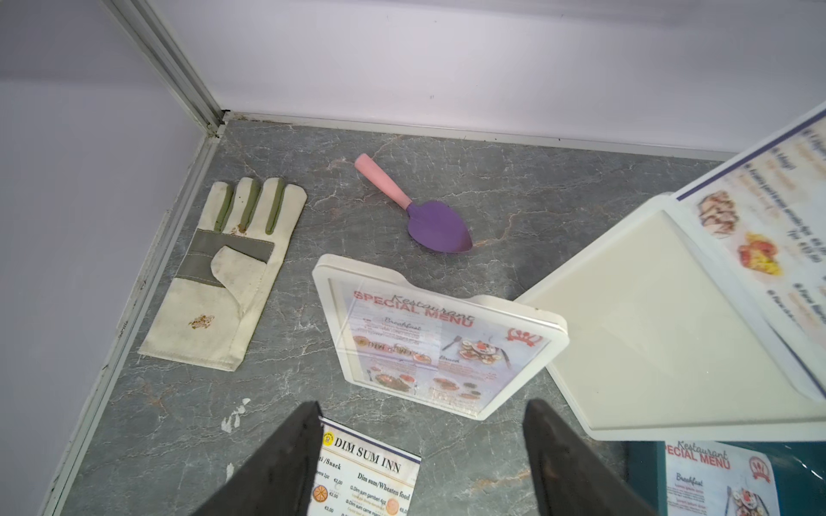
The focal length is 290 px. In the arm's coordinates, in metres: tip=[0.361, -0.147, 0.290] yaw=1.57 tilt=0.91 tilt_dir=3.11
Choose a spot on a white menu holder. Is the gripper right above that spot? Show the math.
White menu holder: at (431, 348)
Going straight down, the gripper lands at: (406, 405)
Offset right in the image ≈ 0.018 m
Offset up in the image ≈ 0.039 m
Image right, in the arm's axes = (cos(yaw), sin(yaw)) = (cos(1.57), sin(1.57)) = (0.001, 1.000)
Image up, in the arm's axes = (-sin(yaw), cos(yaw)) = (-1.000, 0.001)
Move = offset right * image right + offset up * image up = 0.018 * (0.001, 1.000) + 0.039 * (-1.000, 0.001) = (-0.039, 0.018) m
Goal = tip + move = (0.361, -0.147) + (-0.039, 0.018) = (0.322, -0.129) m
Length of the move = sqrt((-0.039)^2 + 0.018^2) = 0.043 m
Lined up (within 0.02 m)? 0.043 >= 0.02, so no
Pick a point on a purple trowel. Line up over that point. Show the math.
Purple trowel: at (437, 228)
Going straight down, the gripper lands at: (406, 405)
Offset right in the image ≈ 0.043 m
Offset up in the image ≈ 0.219 m
Image right, in the arm's axes = (cos(yaw), sin(yaw)) = (cos(1.57), sin(1.57)) = (0.001, 1.000)
Image up, in the arm's axes = (-sin(yaw), cos(yaw)) = (-1.000, 0.001)
Move = offset right * image right + offset up * image up = 0.043 * (0.001, 1.000) + 0.219 * (-1.000, 0.001) = (-0.219, 0.043) m
Goal = tip + move = (0.361, -0.147) + (-0.219, 0.043) = (0.142, -0.104) m
Length of the move = sqrt((-0.219)^2 + 0.043^2) = 0.223 m
Lined up before moving (within 0.02 m)? 0.223 >= 0.02, so no
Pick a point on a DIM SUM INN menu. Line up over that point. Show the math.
DIM SUM INN menu: at (365, 474)
Going straight down, the gripper lands at: (406, 405)
Offset right in the image ≈ -0.045 m
Offset up in the image ≈ -0.065 m
Image right, in the arm's axes = (cos(yaw), sin(yaw)) = (cos(1.57), sin(1.57)) = (0.001, 1.000)
Image up, in the arm's axes = (-sin(yaw), cos(yaw)) = (-1.000, 0.001)
Move = offset right * image right + offset up * image up = -0.045 * (0.001, 1.000) + (-0.065) * (-1.000, 0.001) = (0.065, -0.045) m
Goal = tip + move = (0.361, -0.147) + (0.065, -0.045) = (0.426, -0.192) m
Length of the move = sqrt(0.065^2 + (-0.045)^2) = 0.079 m
Lined up before moving (within 0.02 m)? 0.079 >= 0.02, so no
